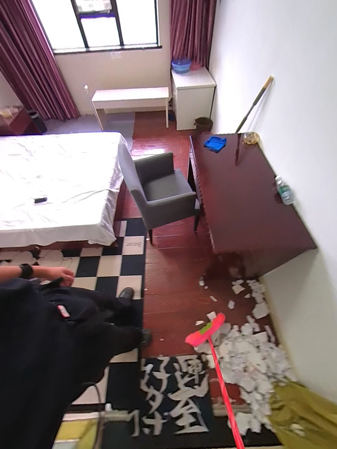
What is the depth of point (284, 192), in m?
1.077
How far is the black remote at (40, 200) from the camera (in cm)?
153.9
